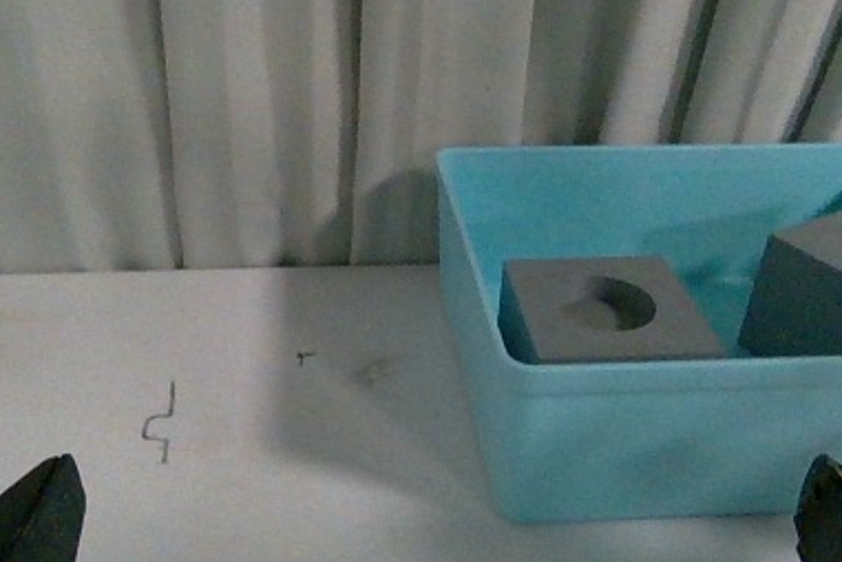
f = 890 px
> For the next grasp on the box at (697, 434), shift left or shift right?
Right
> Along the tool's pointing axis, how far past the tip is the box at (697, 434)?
Approx. 23.3cm
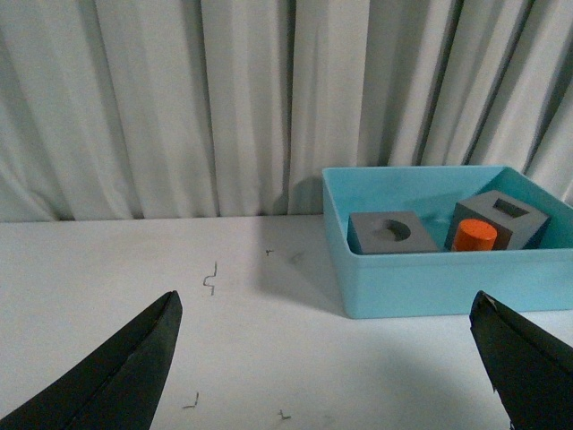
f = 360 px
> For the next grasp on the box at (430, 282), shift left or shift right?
Right
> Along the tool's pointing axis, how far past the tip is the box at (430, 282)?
Approx. 23.4cm
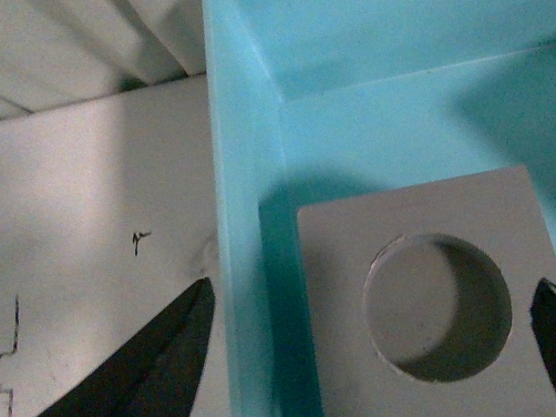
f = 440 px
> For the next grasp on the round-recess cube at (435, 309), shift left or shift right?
Right
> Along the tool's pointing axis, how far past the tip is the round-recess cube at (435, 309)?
Approx. 4.0cm
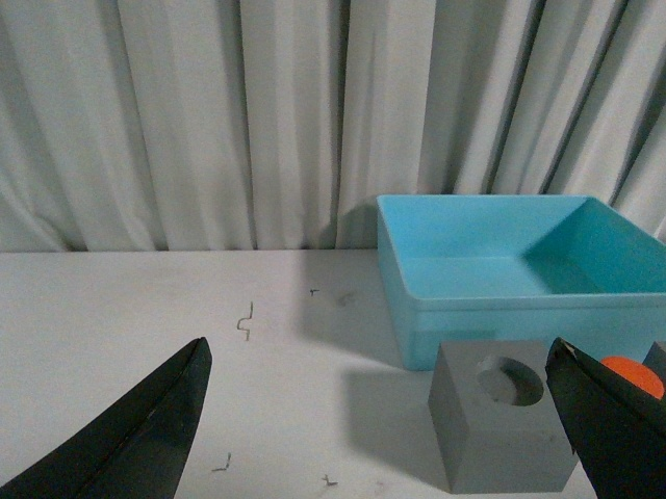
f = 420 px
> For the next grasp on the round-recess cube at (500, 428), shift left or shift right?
Right
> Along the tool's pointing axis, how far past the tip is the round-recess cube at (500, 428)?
Approx. 10.9cm
